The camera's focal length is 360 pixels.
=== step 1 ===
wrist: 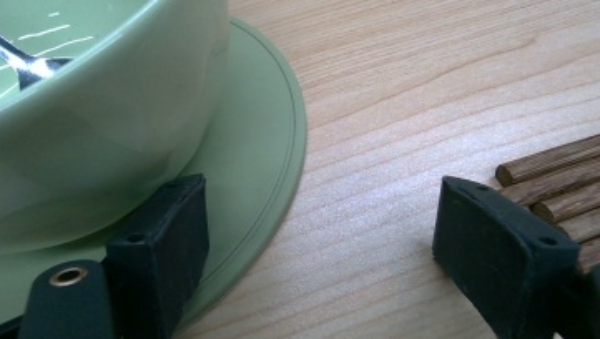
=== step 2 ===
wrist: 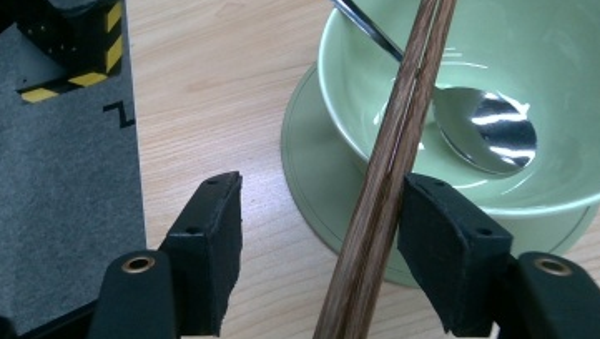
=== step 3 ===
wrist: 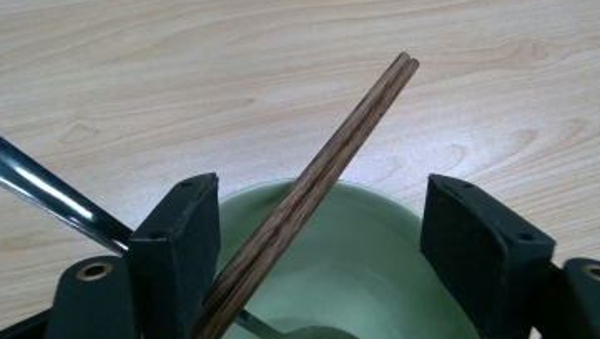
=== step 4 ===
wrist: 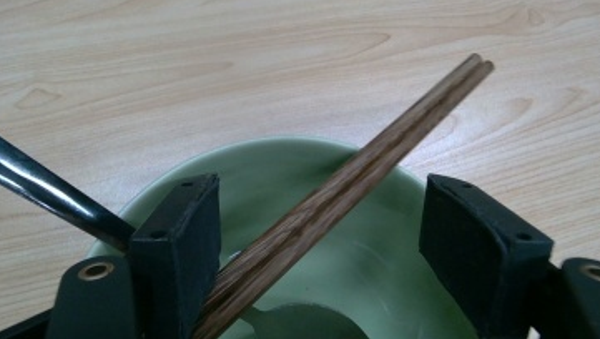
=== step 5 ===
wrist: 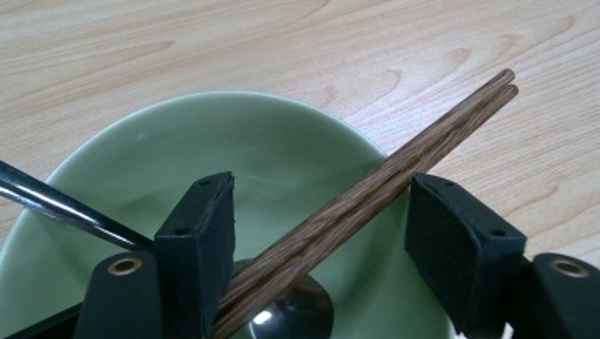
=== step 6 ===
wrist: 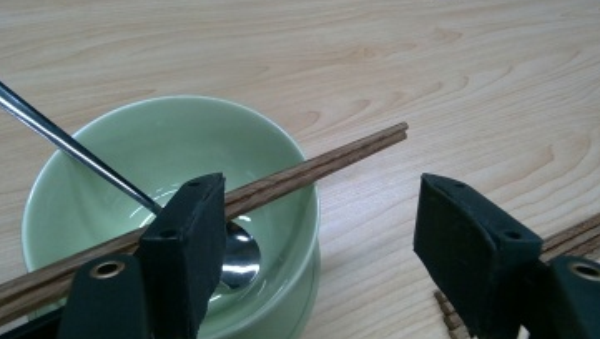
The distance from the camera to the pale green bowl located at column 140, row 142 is 19 centimeters.
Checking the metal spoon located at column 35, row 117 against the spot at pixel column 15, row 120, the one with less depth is the metal spoon located at column 35, row 117.
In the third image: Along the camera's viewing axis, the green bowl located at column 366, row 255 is 15 centimeters out.
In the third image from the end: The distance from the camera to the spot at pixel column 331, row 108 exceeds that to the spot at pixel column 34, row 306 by 6 centimeters.
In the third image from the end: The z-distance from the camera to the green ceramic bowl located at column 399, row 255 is 13 centimeters.
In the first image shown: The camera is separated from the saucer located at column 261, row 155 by 12 centimeters.
